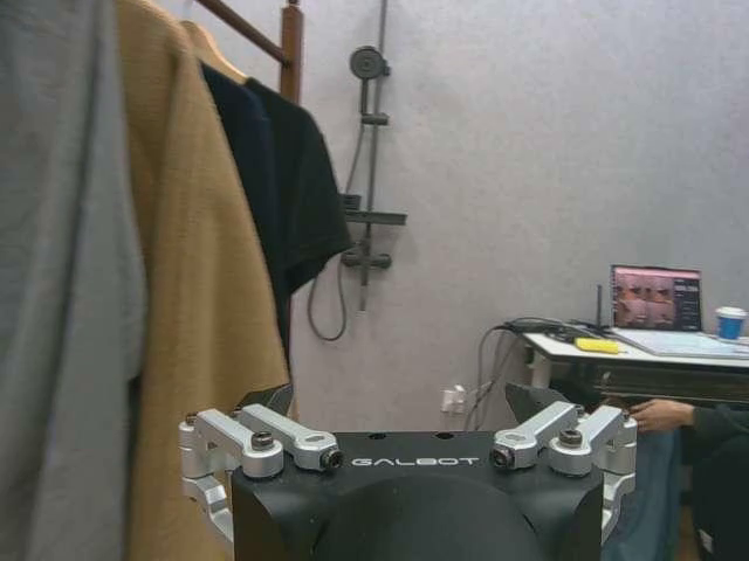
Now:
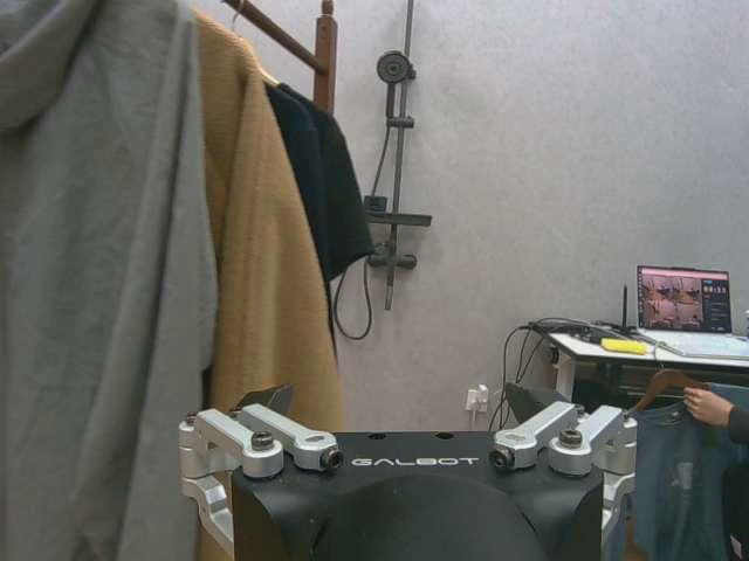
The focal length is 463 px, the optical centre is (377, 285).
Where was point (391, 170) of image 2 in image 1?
[365, 167]
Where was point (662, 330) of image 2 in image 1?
[636, 329]
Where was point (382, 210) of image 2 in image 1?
[355, 209]
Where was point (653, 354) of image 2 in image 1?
[627, 354]
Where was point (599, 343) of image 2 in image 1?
[574, 342]
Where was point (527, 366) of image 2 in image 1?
[501, 366]
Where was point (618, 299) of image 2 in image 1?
[592, 299]
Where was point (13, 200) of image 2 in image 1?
out of view
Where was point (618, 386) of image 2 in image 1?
[592, 385]
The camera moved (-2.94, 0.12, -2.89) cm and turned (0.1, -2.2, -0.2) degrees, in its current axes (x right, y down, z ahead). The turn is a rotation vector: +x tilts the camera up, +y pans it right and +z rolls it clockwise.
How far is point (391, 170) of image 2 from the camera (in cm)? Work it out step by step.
Match in image 1: (365, 167)
Lens distortion: small
Corrected for the turn = (365, 167) rotated by (-0.1, 2.2, 0.2) degrees = (383, 168)
Disparity in x = 383 − 391 = -8 px, too small to triangulate
Depth by eye ≈ 181.3 cm
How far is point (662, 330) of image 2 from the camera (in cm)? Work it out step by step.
Match in image 1: (636, 329)
Lens distortion: small
Corrected for the turn = (636, 329) rotated by (-0.1, 2.2, 0.2) degrees = (660, 332)
Disparity in x = 660 − 662 = -2 px, too small to triangulate
Depth by eye ≈ 161.0 cm
